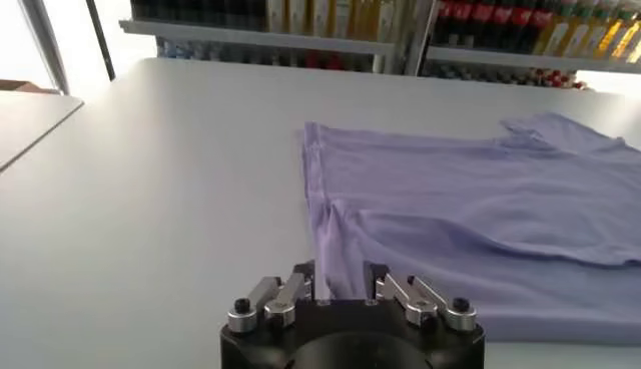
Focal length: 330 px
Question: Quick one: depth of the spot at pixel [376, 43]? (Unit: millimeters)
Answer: 1078 millimeters.

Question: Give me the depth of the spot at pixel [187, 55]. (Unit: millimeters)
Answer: 1197 millimeters.

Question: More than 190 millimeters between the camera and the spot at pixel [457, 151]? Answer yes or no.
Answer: Yes.

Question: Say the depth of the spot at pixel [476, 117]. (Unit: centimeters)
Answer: 55.5 centimeters.

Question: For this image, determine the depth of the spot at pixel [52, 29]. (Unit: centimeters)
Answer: 153.8 centimeters.

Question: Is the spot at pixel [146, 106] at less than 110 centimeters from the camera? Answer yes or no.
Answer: Yes.

